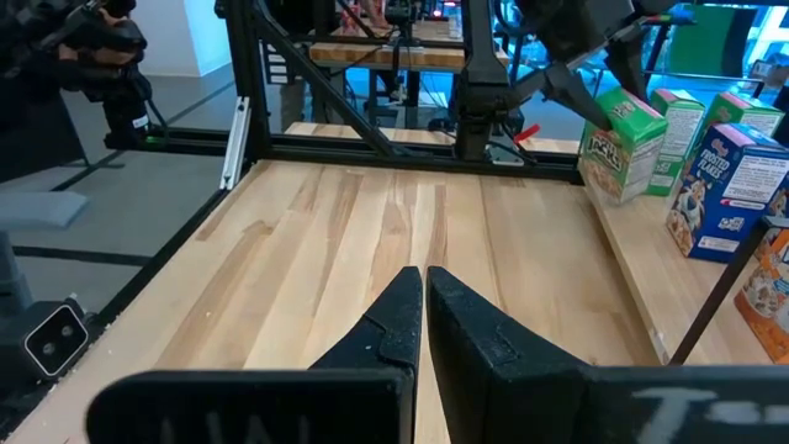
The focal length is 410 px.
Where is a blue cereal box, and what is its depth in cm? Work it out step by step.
Pixel: (735, 176)
Edge pixels: (690, 257), (758, 132)
Span in the image = √((758 - 690)² + (257 - 132)²) = 142 px
True span ≈ 13.0 cm
Depth = focal length × true span / span in the image = 410 × 13.0 / 142 = 37.5 cm
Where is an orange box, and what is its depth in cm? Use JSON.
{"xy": [762, 296], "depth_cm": 33.0}
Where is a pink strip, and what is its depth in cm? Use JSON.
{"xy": [737, 137], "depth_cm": 37.2}
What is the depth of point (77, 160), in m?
2.44
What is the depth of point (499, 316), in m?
0.08
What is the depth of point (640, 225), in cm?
46.9
